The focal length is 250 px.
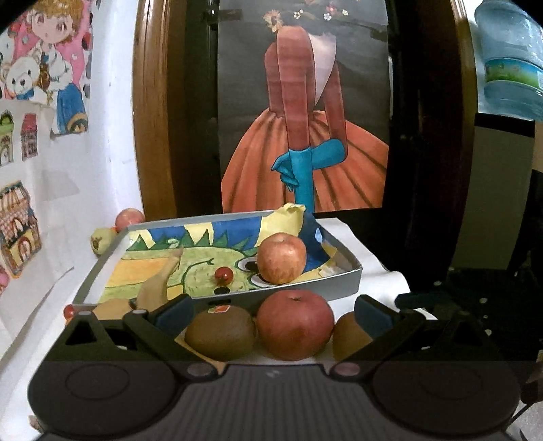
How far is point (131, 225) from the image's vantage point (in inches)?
17.32

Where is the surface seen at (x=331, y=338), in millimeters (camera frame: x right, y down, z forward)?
(59, 105, 238)

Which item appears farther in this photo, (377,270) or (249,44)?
(249,44)

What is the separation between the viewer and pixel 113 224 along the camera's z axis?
482mm

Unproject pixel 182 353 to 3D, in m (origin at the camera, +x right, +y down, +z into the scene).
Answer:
(-0.028, 0.036, 0.067)

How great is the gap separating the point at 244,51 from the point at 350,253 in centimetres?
66.7

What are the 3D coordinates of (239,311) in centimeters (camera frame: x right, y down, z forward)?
(-3.1, 7.0, 22.5)

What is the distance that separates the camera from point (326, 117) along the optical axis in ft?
2.428

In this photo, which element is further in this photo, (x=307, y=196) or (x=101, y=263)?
(x=307, y=196)

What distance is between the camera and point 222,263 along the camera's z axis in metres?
0.376

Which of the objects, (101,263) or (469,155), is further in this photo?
(469,155)

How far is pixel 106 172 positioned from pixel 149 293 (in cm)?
39.5

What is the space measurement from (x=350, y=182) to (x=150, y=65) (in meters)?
0.720

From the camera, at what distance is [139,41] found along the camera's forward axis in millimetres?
365

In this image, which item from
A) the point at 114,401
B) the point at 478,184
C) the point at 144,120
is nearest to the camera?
the point at 114,401

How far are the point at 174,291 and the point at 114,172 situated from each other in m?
0.358

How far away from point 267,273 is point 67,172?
1.199 feet

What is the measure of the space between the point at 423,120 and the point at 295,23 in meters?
0.572

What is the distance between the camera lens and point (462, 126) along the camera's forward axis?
1.874 ft

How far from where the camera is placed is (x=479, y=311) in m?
0.142

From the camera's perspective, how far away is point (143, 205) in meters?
0.518

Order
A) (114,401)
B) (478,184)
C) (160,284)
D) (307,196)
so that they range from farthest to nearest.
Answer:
(307,196) > (478,184) > (160,284) > (114,401)

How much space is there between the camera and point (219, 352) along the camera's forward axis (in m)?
0.199
